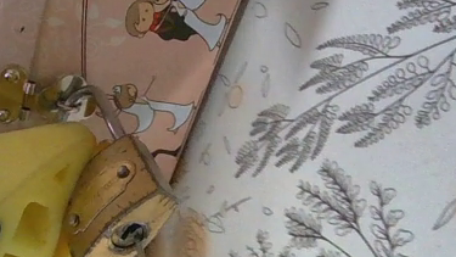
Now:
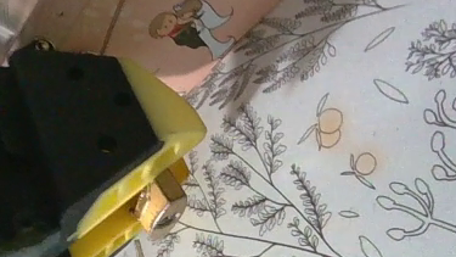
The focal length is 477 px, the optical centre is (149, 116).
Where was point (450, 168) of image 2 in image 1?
out of view
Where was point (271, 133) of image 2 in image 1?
[385, 214]
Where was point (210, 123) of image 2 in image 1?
[283, 195]
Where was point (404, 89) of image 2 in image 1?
out of view
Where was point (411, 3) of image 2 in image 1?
out of view
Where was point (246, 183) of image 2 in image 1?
out of view
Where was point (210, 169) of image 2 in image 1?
out of view
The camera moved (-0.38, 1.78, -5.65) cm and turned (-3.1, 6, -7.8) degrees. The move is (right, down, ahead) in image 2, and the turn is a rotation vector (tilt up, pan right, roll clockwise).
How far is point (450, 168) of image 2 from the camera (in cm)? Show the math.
In image 1: out of view, so can't triangulate
Depth by eye ≈ 12.2 cm
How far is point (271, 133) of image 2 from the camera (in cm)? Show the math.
In image 1: (385, 214)
Lens distortion: small
With the camera's turn undone = (385, 214) rotated by (3.1, -6, 7.8) degrees = (311, 210)
Parallax in y = 210 − 133 = 77 px
Pixels from centre = 210 − 116 = 94 px
Depth = (focal length × move down − pixels from centre × move ahead) / parallax = (477 × 1.78 − 94 × (-5.65)) / 77 = (849.06 − (-531.1)) / 77 = 1380.16 / 77 = 17.9 cm
